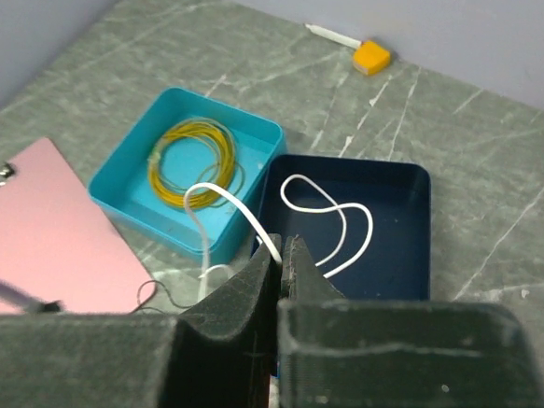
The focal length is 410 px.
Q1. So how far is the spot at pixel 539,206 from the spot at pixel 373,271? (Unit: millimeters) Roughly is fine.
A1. They're about 216 mm apart.

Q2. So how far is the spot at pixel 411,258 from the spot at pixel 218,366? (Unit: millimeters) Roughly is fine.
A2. They're about 437 mm apart.

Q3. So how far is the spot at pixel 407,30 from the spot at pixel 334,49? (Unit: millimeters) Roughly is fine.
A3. They're about 114 mm apart.

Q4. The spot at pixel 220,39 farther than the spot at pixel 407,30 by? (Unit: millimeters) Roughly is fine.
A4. Roughly 111 mm farther from the camera.

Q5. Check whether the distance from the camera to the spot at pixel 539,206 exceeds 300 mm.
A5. yes

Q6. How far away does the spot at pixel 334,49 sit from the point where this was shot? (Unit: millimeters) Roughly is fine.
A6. 611 mm from the camera.

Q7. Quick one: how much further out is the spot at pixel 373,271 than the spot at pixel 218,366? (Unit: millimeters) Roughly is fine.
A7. Around 403 mm, I think.

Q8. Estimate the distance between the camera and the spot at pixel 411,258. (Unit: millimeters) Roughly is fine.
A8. Approximately 450 mm.

